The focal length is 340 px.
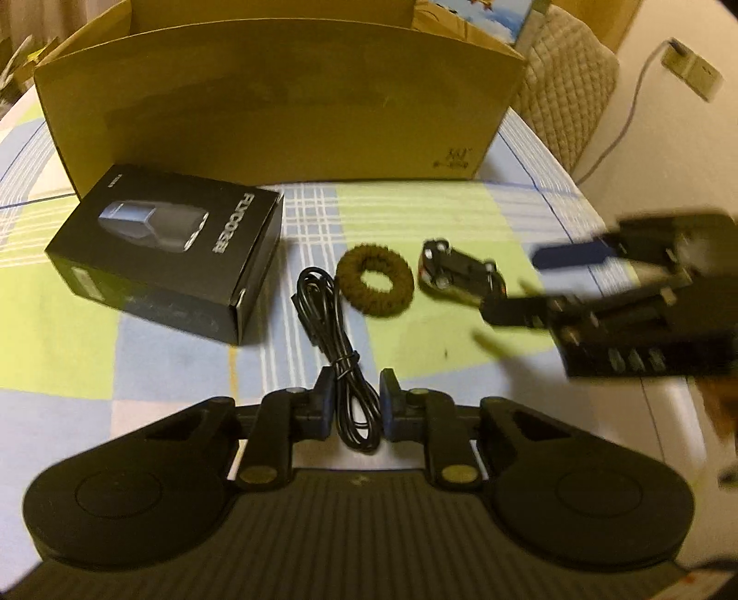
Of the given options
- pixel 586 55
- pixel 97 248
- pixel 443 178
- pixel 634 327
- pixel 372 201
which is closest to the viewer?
pixel 634 327

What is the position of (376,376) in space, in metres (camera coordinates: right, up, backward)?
(0.009, -0.045, -0.181)

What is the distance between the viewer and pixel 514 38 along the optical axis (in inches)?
14.13

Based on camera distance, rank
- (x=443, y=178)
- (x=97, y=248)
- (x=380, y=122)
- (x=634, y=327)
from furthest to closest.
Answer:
(x=443, y=178) → (x=380, y=122) → (x=97, y=248) → (x=634, y=327)

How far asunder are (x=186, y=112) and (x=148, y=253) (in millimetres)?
91

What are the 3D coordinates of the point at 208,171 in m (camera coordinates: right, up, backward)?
(-0.104, 0.084, -0.211)

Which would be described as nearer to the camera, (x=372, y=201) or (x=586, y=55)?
(x=372, y=201)

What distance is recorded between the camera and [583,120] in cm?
66.9

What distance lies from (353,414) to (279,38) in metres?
0.202

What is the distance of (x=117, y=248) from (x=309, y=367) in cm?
11.9

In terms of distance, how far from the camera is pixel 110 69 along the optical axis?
0.120 m

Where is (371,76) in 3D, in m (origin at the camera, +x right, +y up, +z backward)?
(0.007, 0.133, -0.183)

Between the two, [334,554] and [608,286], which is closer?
[334,554]

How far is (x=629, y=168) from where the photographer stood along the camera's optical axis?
621mm

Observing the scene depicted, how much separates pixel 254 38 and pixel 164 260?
12.6 cm

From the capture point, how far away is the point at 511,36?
360 millimetres

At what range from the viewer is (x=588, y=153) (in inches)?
29.47

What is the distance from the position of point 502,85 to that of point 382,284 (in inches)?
6.90

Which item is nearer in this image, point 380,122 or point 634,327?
point 634,327

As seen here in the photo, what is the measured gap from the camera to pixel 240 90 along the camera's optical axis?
0.546 feet

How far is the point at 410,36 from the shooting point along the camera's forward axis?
0.161 metres

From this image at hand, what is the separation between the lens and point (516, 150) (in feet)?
1.185

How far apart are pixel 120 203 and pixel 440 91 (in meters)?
0.217
